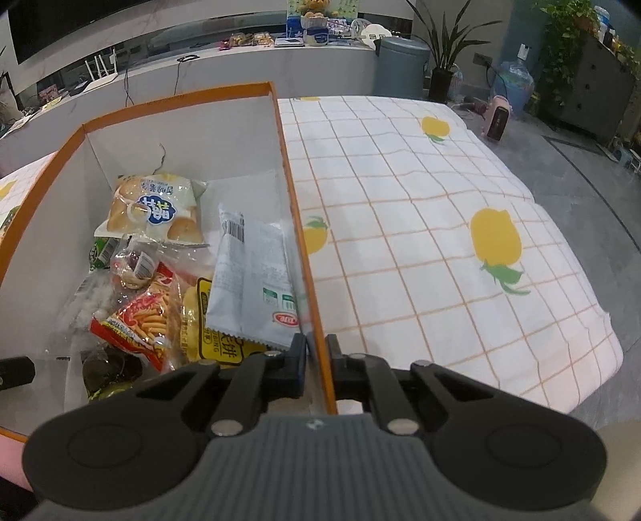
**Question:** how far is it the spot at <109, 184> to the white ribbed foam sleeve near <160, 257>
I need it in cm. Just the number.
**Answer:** white ribbed foam sleeve not visible

**Question:** At which pixel can you see a bread bag, and how far away, in cm?
**Answer:** <154, 211>, 23.1cm

